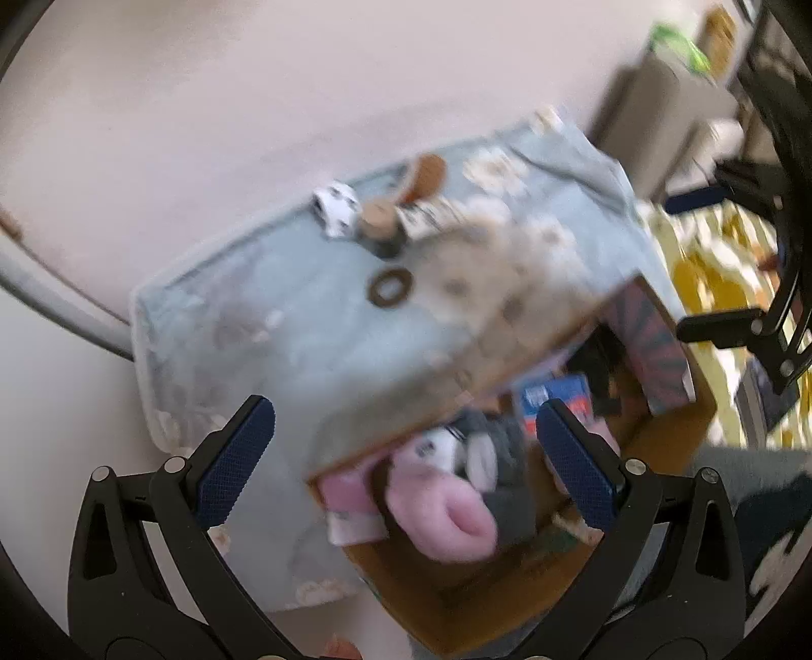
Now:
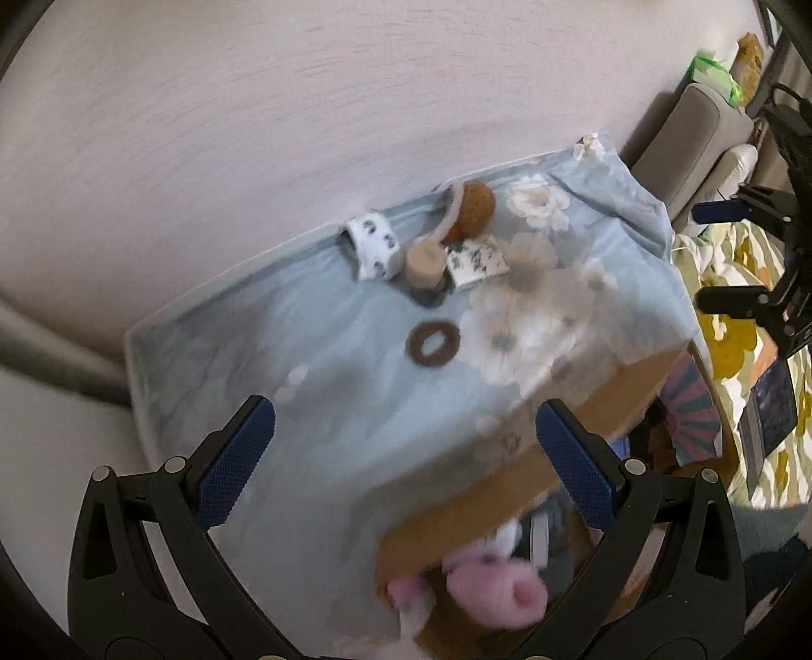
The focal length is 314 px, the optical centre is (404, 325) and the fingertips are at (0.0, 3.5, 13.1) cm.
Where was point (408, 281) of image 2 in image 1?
[368, 237]
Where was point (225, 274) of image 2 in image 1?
[215, 239]
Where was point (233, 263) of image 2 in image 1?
[221, 229]
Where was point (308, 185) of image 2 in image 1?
[282, 159]
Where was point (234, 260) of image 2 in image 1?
[221, 227]
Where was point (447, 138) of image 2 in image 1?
[406, 116]
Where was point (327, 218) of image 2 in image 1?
[300, 188]
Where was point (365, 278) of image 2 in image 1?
[333, 237]
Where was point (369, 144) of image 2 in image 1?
[330, 124]
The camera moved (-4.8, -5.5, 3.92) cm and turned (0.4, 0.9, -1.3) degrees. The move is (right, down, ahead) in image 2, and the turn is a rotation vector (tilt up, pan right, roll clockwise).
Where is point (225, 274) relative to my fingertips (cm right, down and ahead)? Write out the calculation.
Same point in image 1: (215, 239)
Lens distortion: too large to triangulate
Depth ≈ 26.6 cm
Right of the camera ≈ -17.3 cm
Down from the camera ≈ -4.9 cm
Offset = (right, down, depth) - fingertips = (-17.3, -4.9, 26.6) - (0.0, 3.5, 13.1) = (-17.3, -8.4, 13.5) cm
Would the fingertips close on that exact spot? no
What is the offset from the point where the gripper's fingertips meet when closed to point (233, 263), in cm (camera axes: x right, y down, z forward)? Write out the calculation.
Same point in image 1: (221, 229)
Lens distortion: too large to triangulate
Depth ≈ 26.1 cm
Right of the camera ≈ -16.2 cm
Down from the camera ≈ -5.9 cm
Offset = (right, down, depth) - fingertips = (-16.2, -5.9, 26.1) - (0.0, 3.5, 13.1) = (-16.2, -9.4, 13.0) cm
Would the fingertips close on that exact spot? no
